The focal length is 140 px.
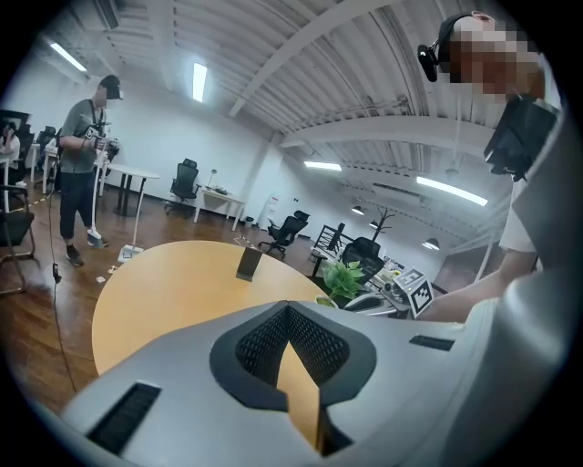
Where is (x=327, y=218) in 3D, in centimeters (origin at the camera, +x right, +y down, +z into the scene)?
(181.1, -57.1, 630.3)

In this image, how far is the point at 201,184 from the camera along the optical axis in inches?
126.12

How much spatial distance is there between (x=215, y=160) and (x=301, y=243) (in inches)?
150.80

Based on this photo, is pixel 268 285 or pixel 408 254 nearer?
pixel 268 285

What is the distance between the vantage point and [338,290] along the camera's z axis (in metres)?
0.486

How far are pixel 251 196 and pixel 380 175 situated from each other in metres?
3.793

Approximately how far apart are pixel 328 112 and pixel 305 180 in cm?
306.4

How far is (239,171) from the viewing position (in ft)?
11.958

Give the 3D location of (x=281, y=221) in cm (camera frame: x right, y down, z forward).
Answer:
(-29.8, -36.1, 523.1)

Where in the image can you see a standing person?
(82, 172)

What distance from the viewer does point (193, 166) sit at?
105.06 inches

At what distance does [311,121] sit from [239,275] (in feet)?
11.002

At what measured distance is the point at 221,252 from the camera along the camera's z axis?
29.75 inches

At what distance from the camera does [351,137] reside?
2.044m

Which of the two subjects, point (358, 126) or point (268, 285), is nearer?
point (268, 285)

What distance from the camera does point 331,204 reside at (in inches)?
240.38

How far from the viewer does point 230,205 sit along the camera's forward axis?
3887 mm

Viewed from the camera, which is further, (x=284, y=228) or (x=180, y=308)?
(x=284, y=228)
